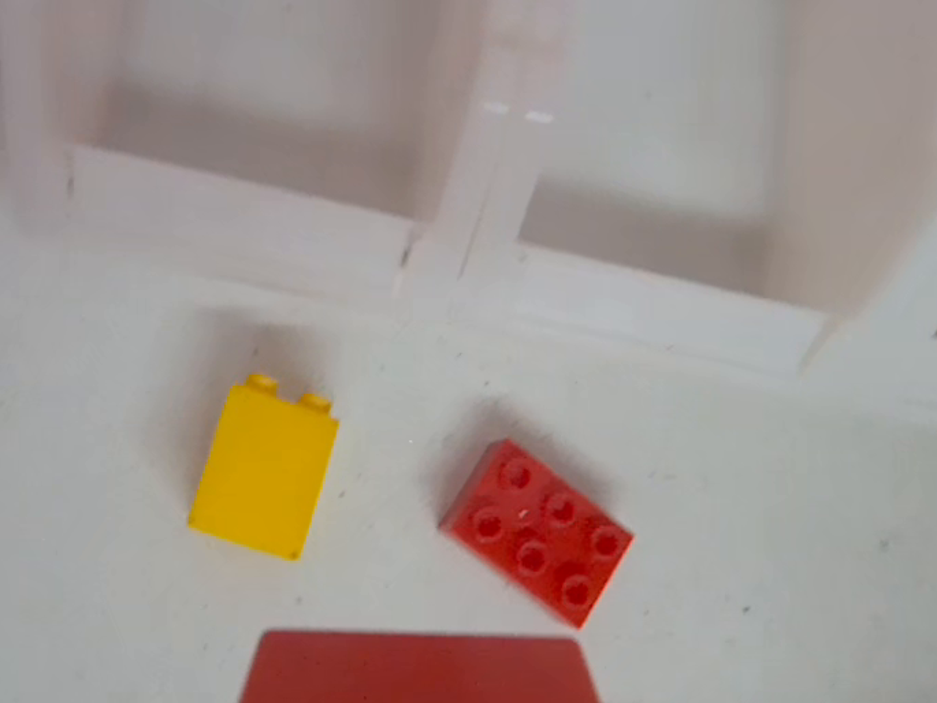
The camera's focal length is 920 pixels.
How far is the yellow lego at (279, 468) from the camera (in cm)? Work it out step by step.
Actual size ≈ 3.2 cm
Opposite edges: (211, 447), (323, 482)
Size in the image = √((323 - 211)² + (482 - 447)²) = 117 px
Depth = focal length × actual size / size in the image = 920 × 3.2 / 117 = 25.2 cm
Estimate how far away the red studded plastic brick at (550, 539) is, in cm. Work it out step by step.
Actual size ≈ 4.9 cm
Opposite edges: (471, 479), (606, 582)
Size in the image = √((606 - 471)² + (582 - 479)²) = 170 px
Depth = focal length × actual size / size in the image = 920 × 4.9 / 170 = 26.5 cm
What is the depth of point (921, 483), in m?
0.308
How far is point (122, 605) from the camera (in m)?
0.269
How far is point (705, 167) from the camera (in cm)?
30.6
